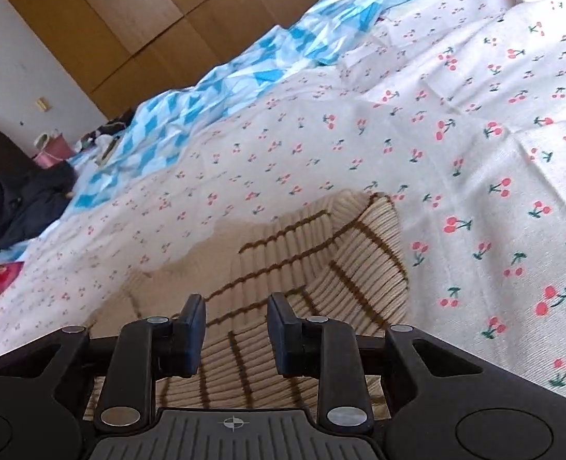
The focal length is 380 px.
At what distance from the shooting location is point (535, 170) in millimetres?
181

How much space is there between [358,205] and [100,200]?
666 mm

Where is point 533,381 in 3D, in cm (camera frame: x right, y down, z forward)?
(10.7, 6.4, 12.8)

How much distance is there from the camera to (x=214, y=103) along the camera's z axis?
0.764 m

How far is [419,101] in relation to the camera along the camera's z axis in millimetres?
334

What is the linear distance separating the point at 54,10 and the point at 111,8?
1.337 ft

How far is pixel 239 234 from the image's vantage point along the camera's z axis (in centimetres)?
32.1

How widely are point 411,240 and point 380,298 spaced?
53 millimetres

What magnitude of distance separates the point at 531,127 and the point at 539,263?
0.091m

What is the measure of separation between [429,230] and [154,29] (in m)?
2.270

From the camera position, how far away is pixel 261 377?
0.690ft

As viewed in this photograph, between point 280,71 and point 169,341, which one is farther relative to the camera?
point 280,71

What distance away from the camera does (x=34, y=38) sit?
6.155 ft

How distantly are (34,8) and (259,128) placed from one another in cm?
238.9

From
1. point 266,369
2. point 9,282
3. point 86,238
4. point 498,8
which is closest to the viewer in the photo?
point 266,369

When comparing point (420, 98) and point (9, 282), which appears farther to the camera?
point (9, 282)

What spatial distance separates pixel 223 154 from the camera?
0.472m

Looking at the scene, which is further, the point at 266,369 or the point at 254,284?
the point at 254,284

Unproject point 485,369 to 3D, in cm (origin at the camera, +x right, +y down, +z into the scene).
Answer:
(4.3, 2.9, 6.9)

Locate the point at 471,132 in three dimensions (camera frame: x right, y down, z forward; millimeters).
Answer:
(124, -60, 225)

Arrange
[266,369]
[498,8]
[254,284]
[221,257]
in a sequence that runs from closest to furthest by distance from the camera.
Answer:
[266,369], [254,284], [221,257], [498,8]

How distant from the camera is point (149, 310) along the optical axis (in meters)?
0.318

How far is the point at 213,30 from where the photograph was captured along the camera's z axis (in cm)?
201.6
